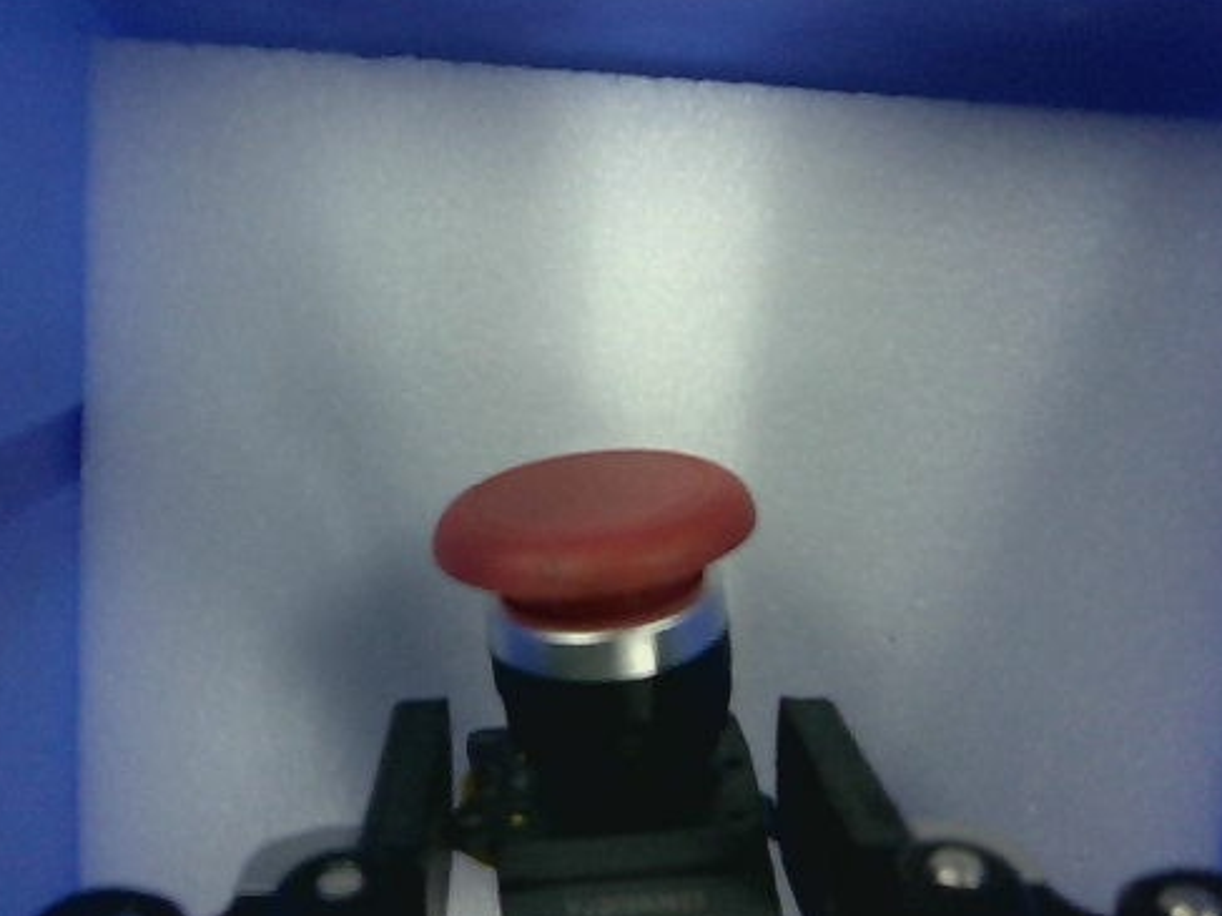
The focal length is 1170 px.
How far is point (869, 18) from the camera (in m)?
0.150
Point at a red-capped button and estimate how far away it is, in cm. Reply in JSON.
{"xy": [585, 538], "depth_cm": 13.2}
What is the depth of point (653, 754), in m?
0.133
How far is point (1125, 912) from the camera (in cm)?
10.3
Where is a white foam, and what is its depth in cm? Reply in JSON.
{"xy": [982, 342], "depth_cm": 16.8}
